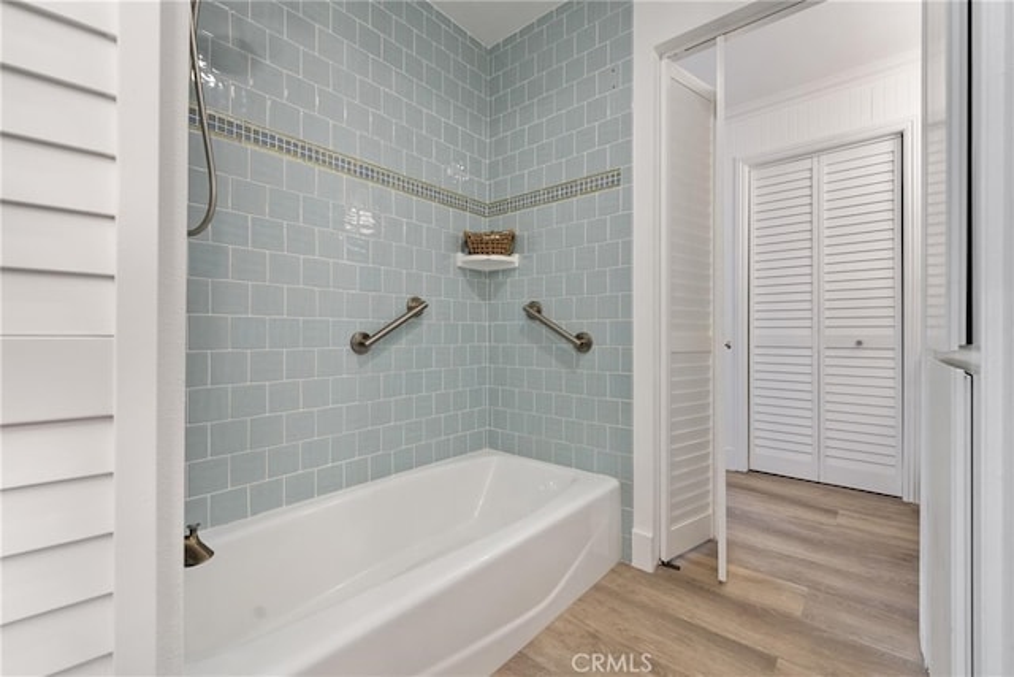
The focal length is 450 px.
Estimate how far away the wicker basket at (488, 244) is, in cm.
226.8
